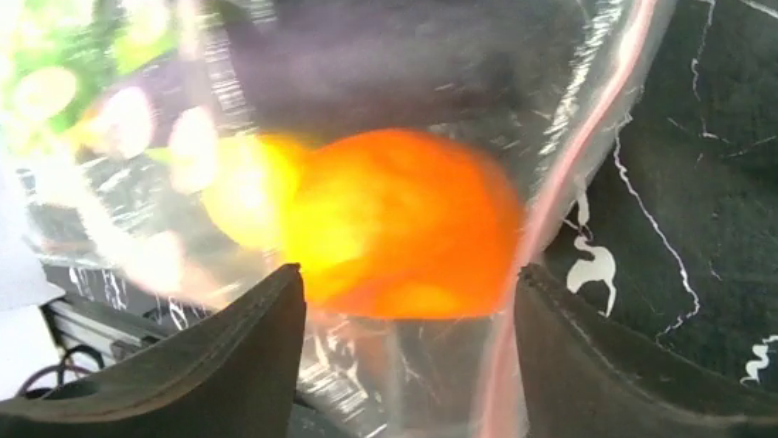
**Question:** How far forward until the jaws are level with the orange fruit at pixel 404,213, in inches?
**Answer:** ~1.3 inches

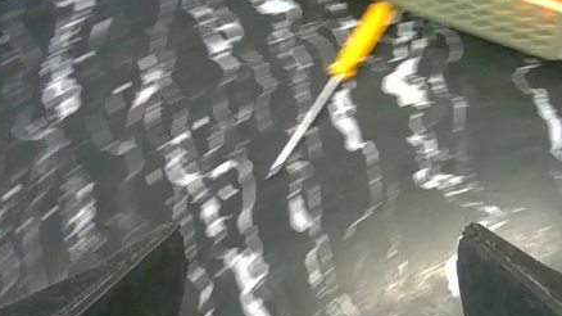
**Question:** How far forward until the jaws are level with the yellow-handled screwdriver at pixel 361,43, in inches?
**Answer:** ~10.8 inches

